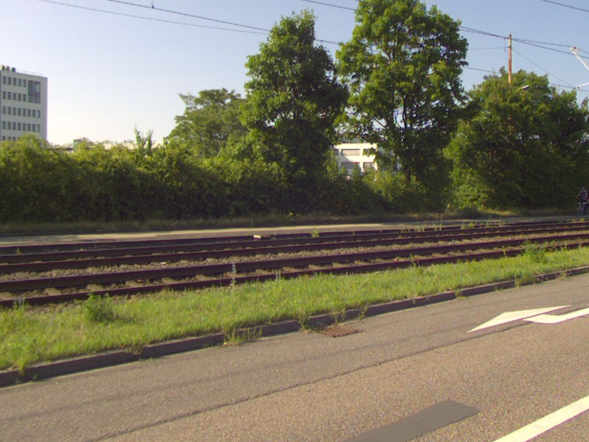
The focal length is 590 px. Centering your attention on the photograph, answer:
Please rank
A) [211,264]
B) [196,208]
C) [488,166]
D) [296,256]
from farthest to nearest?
1. [488,166]
2. [196,208]
3. [296,256]
4. [211,264]

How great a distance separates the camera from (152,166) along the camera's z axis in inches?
915

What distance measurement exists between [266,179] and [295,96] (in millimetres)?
4012

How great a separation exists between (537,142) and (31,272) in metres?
34.5

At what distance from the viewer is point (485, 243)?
53.9 feet

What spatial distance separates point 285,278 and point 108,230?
1172 cm

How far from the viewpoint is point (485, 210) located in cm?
3479

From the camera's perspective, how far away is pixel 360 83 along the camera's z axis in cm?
3298

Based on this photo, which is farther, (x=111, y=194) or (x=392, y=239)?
(x=111, y=194)

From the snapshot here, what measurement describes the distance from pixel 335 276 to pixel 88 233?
41.0 feet

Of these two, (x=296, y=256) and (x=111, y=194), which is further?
(x=111, y=194)

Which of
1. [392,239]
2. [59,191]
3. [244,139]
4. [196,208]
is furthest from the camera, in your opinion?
[244,139]

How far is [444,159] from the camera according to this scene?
31.7 metres

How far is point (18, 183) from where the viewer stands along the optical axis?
19.5 meters

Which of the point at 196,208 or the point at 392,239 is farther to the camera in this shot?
the point at 196,208

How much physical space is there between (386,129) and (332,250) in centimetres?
1720

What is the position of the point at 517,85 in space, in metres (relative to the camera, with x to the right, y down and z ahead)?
(13.26, -7.77, 34.63)

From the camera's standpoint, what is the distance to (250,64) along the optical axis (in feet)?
84.7

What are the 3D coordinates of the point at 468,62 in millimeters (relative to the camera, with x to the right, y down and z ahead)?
(9113, -7986, 30340)

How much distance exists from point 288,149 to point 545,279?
1739 centimetres

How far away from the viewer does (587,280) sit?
1015cm

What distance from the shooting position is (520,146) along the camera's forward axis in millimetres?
37160

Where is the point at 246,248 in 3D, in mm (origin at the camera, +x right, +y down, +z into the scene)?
(-1297, 703, 15670)
